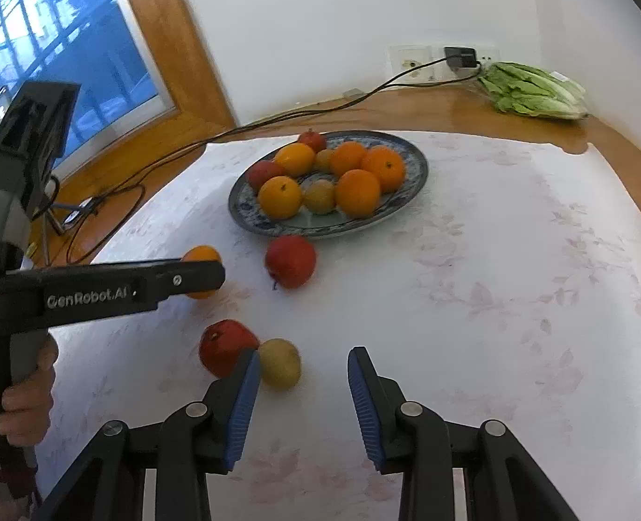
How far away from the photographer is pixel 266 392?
0.445 feet

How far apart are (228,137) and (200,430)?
1.738ft

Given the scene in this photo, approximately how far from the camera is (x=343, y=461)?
0.341 ft

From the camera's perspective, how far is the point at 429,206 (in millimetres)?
209

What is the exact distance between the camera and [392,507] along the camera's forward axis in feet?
0.28

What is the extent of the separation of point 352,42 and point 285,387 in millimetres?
574

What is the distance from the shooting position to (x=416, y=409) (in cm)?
7.4

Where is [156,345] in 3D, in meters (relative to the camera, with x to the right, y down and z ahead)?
(-0.115, 0.058, 0.172)

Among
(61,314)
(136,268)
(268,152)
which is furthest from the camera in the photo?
(268,152)

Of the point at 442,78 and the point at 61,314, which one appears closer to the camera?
the point at 61,314

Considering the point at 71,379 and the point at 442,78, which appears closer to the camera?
the point at 71,379

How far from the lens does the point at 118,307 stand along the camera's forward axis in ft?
0.29

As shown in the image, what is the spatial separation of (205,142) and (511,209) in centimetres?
52.9

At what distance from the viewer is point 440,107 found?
385mm

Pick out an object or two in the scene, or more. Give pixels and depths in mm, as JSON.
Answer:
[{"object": "yellowish fruit", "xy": [281, 362], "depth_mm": 121}]

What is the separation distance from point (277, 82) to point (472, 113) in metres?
0.35

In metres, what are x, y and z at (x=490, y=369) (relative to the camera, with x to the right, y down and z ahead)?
(0.085, 0.052, 0.117)

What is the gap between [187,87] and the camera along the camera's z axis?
0.43 meters
